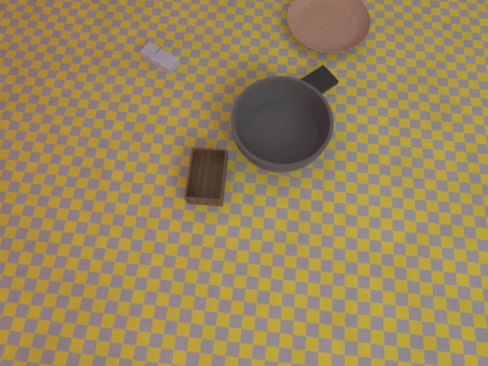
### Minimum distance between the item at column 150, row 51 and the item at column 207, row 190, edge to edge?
Roughly 14.4 cm

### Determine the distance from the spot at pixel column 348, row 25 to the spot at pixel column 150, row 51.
Roughly 32.8 cm

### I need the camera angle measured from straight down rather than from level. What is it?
Roughly 19°

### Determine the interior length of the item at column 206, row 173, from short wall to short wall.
Roughly 7.0 cm

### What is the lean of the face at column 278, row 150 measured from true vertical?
Roughly 90°

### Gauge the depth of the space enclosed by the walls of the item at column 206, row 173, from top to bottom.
Roughly 2.5 cm

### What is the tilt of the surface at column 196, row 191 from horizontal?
Roughly 0°

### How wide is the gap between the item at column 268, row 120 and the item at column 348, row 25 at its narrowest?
Roughly 8.4 cm

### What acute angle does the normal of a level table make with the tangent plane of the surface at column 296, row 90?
Roughly 9°

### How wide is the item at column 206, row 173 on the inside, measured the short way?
Roughly 4.5 cm

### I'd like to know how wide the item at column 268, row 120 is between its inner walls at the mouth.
Roughly 13.1 cm

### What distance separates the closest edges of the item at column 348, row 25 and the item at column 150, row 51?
Roughly 18.6 cm

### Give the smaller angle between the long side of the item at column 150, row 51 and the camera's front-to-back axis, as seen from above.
Roughly 55°

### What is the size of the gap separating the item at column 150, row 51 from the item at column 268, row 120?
Roughly 13.0 cm

